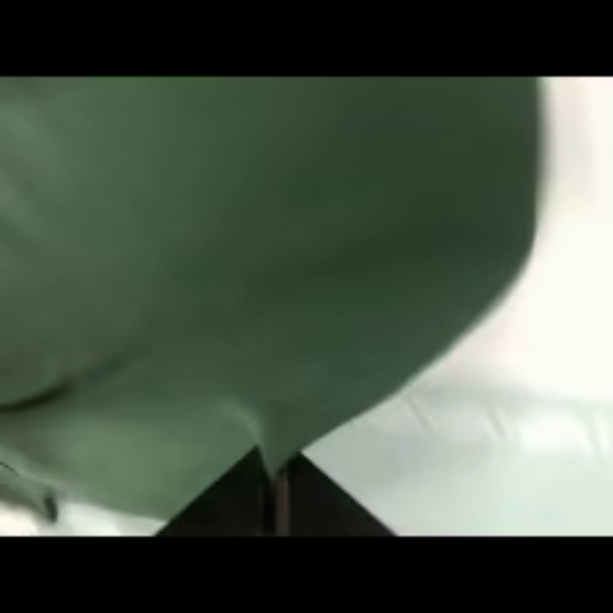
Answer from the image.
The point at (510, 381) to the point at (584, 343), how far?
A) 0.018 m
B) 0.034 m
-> B) 0.034 m
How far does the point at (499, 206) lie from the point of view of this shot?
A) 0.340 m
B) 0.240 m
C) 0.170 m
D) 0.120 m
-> B) 0.240 m
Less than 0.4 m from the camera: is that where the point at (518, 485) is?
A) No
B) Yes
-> B) Yes
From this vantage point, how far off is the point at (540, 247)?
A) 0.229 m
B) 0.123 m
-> A) 0.229 m
